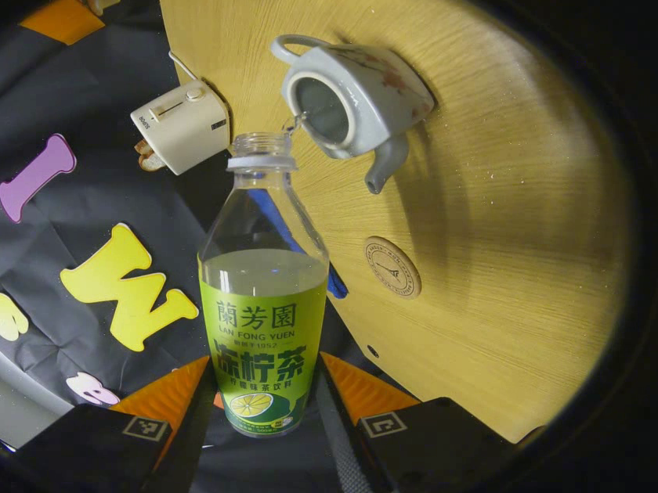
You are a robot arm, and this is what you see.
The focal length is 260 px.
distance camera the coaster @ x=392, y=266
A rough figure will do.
The coaster @ x=392, y=266 sits about 34 cm away.
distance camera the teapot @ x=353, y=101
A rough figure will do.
The teapot @ x=353, y=101 sits about 10 cm away.
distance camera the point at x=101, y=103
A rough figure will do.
The point at x=101, y=103 sits about 24 cm away.
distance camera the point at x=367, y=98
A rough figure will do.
The point at x=367, y=98 sits about 9 cm away.
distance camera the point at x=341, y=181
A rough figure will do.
The point at x=341, y=181 sits about 29 cm away.
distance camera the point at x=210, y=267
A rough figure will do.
The point at x=210, y=267 sits about 8 cm away.
